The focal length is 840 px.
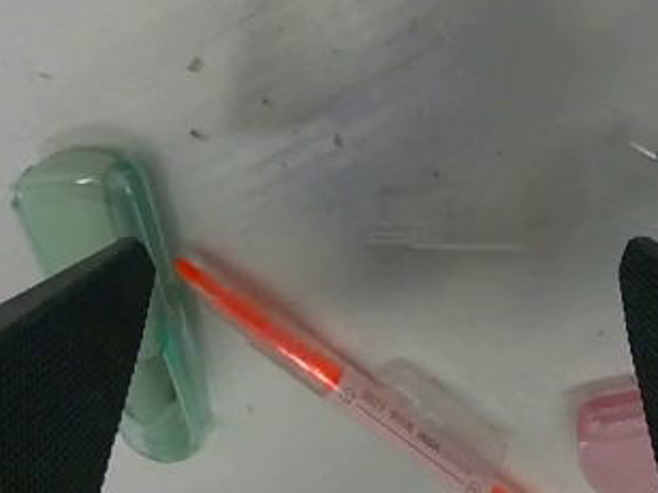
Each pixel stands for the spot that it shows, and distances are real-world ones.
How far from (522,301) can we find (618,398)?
1.27 inches

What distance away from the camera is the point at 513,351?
188mm

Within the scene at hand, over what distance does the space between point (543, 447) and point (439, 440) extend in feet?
0.084

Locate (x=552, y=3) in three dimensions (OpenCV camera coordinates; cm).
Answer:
(4.0, -4.3, 14.2)

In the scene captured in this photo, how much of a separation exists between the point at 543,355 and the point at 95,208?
0.334 ft

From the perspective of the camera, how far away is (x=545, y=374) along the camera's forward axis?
0.625ft

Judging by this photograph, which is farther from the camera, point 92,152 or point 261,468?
point 261,468

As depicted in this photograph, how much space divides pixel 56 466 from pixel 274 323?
0.261 feet

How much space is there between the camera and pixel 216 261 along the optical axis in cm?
19.3

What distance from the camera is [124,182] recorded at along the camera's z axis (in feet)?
0.578

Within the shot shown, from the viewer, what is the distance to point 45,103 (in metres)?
0.179

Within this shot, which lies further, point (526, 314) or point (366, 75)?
point (526, 314)

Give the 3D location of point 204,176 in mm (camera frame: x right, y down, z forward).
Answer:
(-26, -15, 180)

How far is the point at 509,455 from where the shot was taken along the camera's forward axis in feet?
0.679

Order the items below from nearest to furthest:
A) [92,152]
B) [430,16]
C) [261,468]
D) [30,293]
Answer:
[30,293] < [430,16] < [92,152] < [261,468]

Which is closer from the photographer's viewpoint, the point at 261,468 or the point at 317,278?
the point at 317,278

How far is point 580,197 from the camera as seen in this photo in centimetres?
16.3

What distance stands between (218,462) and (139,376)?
42mm

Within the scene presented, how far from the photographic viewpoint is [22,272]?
0.208m

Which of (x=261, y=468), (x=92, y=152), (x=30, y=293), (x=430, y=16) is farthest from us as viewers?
(x=261, y=468)

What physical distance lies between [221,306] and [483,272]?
0.194 feet

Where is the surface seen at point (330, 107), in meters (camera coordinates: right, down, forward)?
(0.000, -0.028, 0.164)

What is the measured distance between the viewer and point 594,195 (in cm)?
16.2
